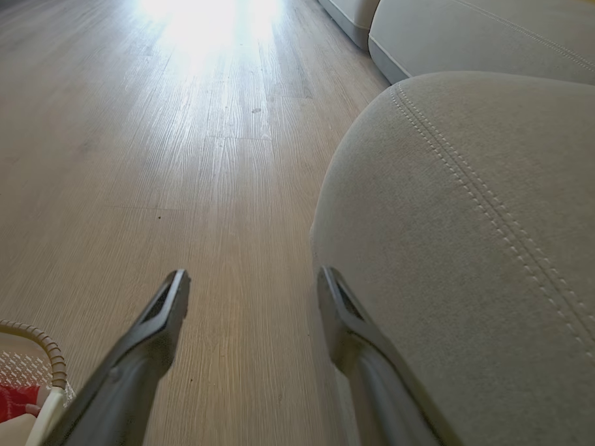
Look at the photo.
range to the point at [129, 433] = 0.060 m.
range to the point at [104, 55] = 1.162 m.
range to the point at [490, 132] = 0.240 m.
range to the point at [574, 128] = 0.236 m.
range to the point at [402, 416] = 0.065 m.
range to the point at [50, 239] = 0.514 m.
